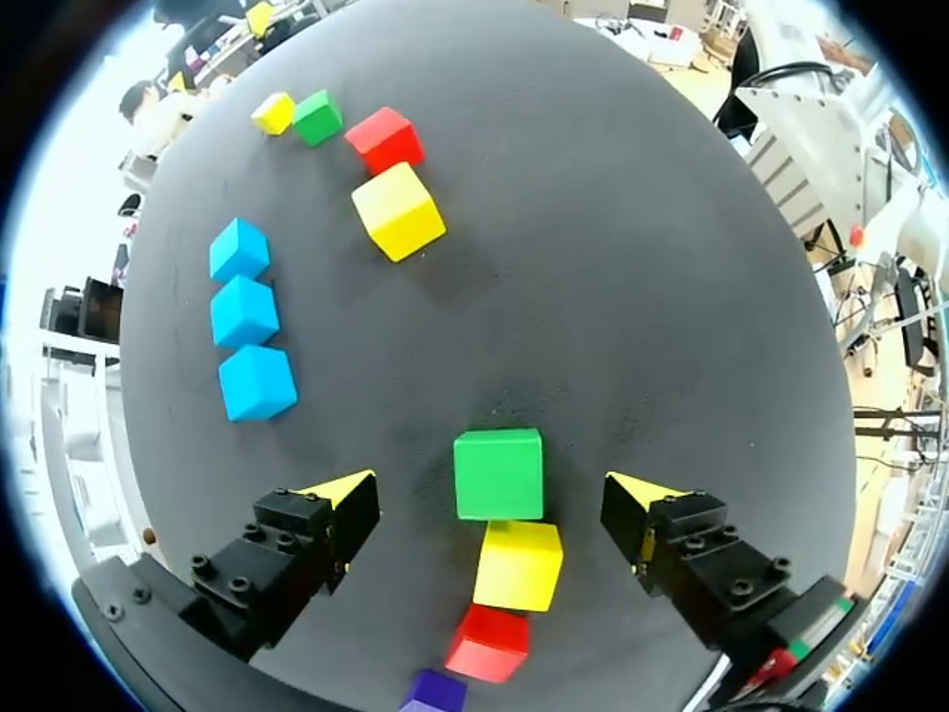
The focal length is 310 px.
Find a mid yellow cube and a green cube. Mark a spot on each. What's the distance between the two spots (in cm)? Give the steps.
Mid yellow cube: pixel (396, 209), depth: about 11.6 cm
Green cube: pixel (497, 472), depth: about 10.3 cm
Difference across the image: about 11.0 cm
Depth difference = 11.6 - 10.3 = 1.3 cm
Distance = sqrt(difference across the image^2 + depth difference^2) = sqrt(11.0^2 + 1.3^2) = 11.1 cm
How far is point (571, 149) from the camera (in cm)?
14.3
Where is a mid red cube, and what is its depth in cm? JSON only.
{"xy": [384, 137], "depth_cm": 12.2}
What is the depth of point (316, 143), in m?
0.16
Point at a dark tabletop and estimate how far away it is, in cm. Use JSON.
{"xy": [669, 295], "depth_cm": 13.0}
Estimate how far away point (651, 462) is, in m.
0.12
